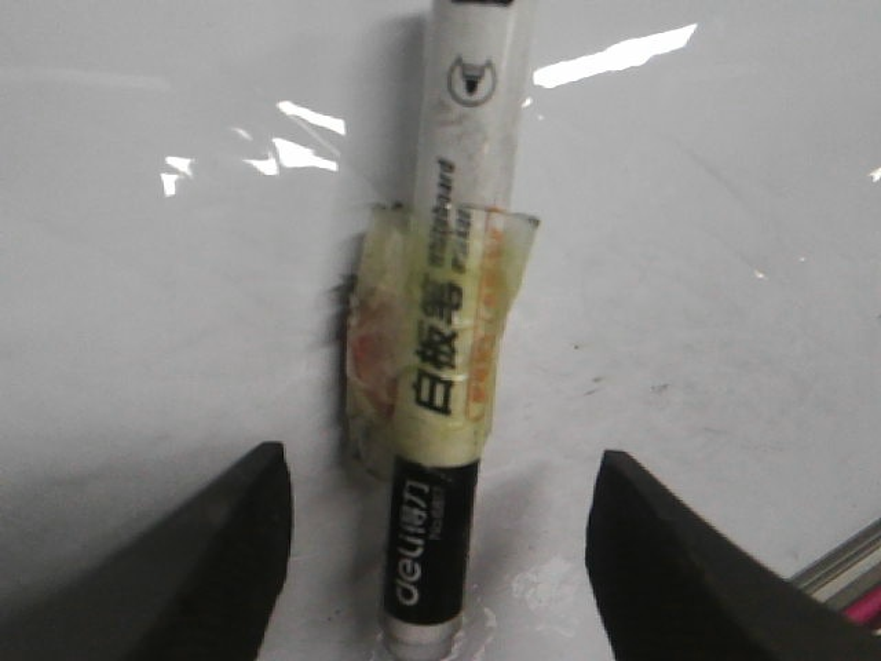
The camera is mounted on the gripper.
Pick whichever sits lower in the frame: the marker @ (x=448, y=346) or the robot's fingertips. the robot's fingertips
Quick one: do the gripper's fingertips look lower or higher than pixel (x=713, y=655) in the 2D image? higher
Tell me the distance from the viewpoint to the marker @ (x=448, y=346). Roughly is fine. 93 millimeters
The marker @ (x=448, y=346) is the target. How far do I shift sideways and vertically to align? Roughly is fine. 1 millimeter to the right, then 34 millimeters up
